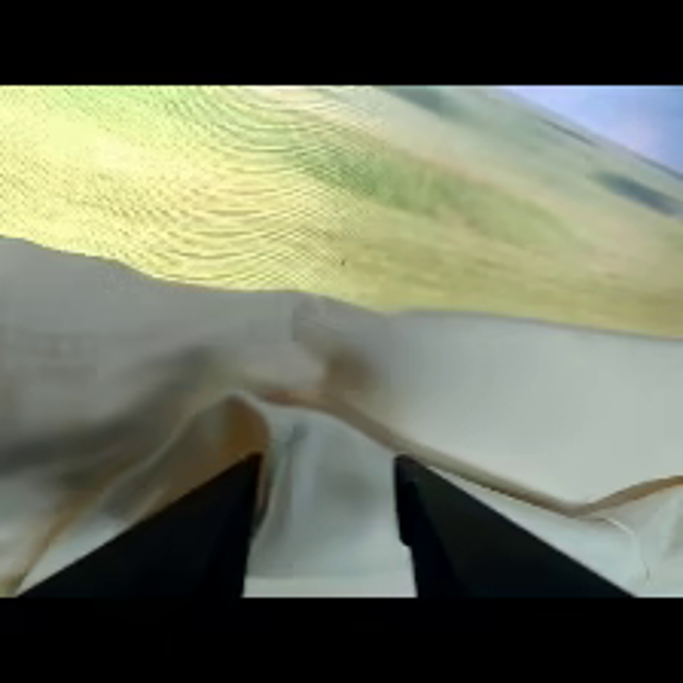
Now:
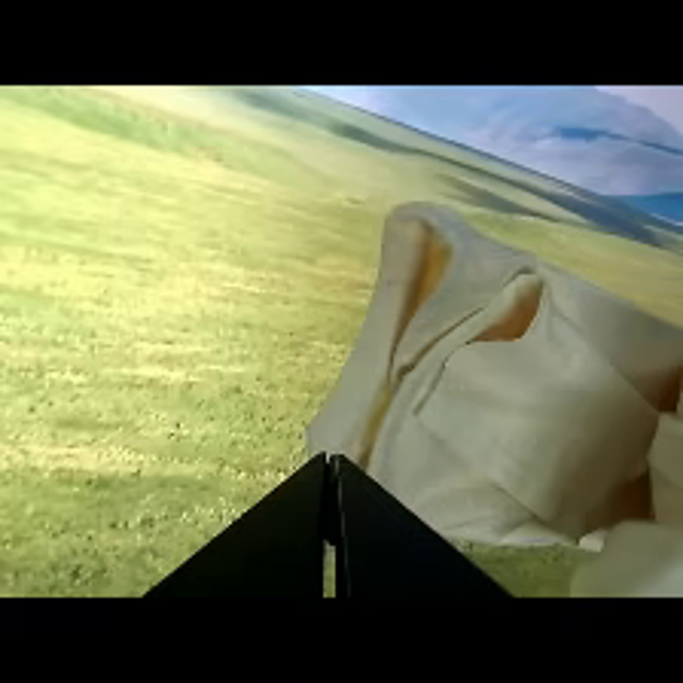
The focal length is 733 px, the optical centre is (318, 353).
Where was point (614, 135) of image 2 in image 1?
out of view
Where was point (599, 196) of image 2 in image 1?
out of view
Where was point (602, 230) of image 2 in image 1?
out of view
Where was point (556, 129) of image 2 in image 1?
out of view
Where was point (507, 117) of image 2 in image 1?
out of view
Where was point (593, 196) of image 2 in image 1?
out of view
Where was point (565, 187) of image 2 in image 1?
out of view
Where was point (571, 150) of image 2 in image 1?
out of view
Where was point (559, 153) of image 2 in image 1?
out of view
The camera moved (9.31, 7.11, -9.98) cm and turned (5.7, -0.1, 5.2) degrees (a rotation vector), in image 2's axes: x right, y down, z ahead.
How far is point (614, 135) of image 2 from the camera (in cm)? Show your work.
Same point in image 1: out of view, so can't triangulate
Depth by eye ≈ 49.3 cm
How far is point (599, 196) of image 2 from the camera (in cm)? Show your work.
Same point in image 1: out of view, so can't triangulate
Depth by eye ≈ 49.9 cm
